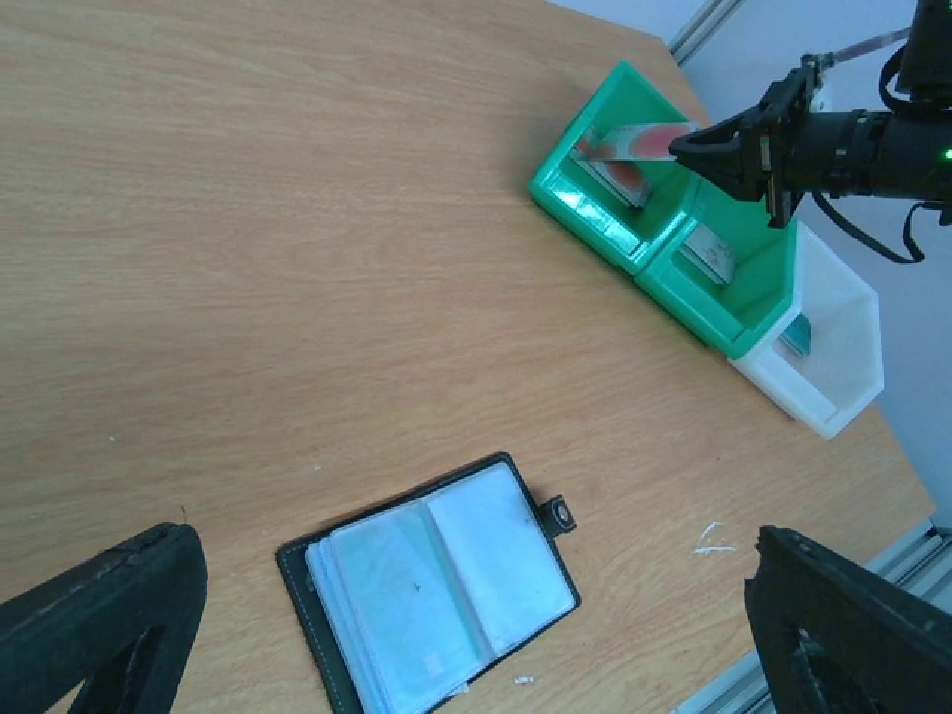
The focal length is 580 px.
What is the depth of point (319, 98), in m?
0.44
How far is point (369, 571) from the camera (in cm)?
29.4
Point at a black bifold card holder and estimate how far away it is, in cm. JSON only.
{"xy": [414, 594], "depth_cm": 30.0}
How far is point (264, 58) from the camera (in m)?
0.43
